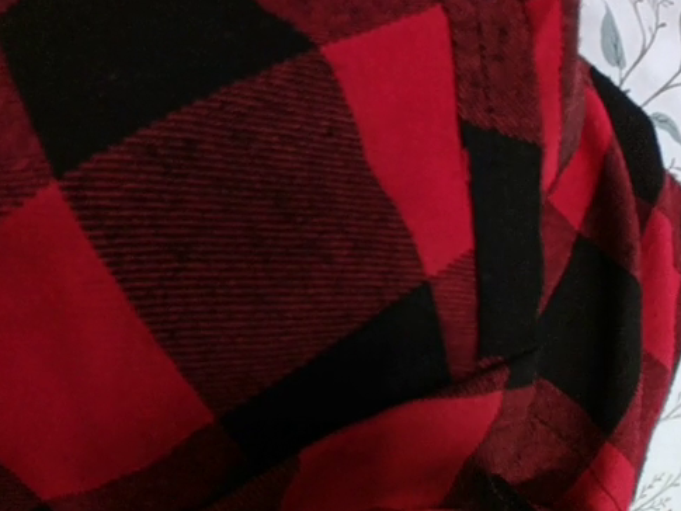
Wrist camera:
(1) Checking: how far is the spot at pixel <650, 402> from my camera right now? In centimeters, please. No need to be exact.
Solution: 13 centimeters
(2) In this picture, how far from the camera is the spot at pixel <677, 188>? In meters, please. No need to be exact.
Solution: 0.15 meters
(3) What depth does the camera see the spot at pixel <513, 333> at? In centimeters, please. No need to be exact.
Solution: 9 centimeters
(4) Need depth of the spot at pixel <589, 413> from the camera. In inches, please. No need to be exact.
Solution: 5 inches
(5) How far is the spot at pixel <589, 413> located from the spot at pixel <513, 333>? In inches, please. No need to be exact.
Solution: 2 inches
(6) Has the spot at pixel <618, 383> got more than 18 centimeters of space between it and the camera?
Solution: nope
